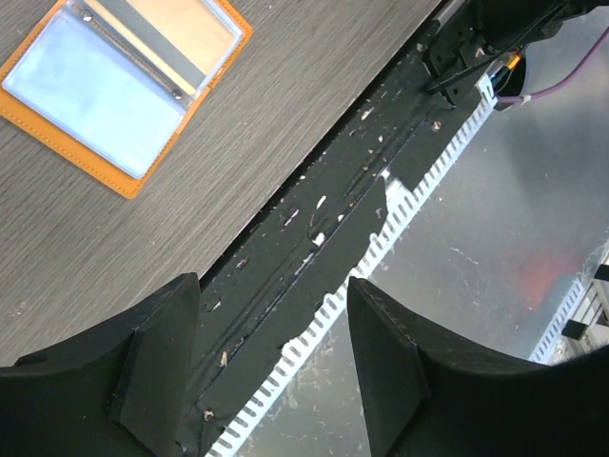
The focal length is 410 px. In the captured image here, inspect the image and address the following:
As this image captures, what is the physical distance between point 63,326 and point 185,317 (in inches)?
7.75

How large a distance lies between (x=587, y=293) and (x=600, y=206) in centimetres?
14.0

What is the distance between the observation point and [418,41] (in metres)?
0.41

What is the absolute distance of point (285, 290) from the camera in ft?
1.19

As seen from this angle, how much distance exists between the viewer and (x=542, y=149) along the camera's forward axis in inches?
21.81

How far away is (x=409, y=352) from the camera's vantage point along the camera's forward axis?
79 millimetres

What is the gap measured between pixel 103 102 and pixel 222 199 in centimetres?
10.8

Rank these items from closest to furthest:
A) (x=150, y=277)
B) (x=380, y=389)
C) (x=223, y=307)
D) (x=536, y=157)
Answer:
(x=380, y=389), (x=150, y=277), (x=223, y=307), (x=536, y=157)

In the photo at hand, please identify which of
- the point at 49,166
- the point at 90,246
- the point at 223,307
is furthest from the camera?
the point at 223,307

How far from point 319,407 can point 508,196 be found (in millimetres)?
344

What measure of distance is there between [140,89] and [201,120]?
50 millimetres

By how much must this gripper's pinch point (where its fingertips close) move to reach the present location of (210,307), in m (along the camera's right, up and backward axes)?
(-0.063, -0.044, -0.178)

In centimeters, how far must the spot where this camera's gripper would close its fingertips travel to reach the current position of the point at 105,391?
8.6

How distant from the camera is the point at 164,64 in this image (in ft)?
0.89

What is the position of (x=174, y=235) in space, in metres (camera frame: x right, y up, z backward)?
(-0.097, -0.005, -0.302)

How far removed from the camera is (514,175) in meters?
0.53

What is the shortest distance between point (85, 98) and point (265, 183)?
0.14m

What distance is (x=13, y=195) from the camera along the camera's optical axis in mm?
242

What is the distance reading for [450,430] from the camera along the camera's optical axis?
0.06 m

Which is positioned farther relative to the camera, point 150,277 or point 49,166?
point 150,277

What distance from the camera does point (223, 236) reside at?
323 mm

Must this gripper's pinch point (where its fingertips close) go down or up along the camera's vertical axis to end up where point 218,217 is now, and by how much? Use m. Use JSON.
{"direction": "up", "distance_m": 0.027}

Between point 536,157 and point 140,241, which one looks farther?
point 536,157

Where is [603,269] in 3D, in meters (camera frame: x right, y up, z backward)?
(0.476, -0.066, -0.681)

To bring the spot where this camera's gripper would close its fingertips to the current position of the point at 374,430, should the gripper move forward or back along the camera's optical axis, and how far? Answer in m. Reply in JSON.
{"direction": "back", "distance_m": 0.042}

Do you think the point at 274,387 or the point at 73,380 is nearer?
the point at 73,380

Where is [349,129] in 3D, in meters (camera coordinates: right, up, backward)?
(0.040, 0.090, -0.379)
